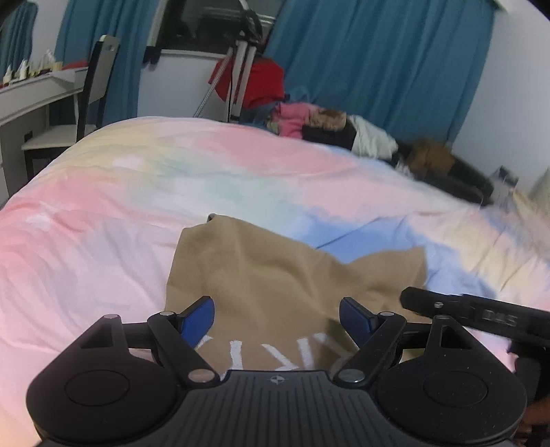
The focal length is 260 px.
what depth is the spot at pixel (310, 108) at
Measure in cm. It's roughly 135.6 centimetres from the lens.
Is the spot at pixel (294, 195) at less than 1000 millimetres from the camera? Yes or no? Yes.
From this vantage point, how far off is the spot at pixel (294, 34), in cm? About 115.7 centimetres.
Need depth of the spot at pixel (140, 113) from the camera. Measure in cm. It's about 138.0 centimetres away.
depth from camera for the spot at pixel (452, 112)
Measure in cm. The depth is 154.9 centimetres.
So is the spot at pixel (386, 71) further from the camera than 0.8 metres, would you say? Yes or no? Yes.
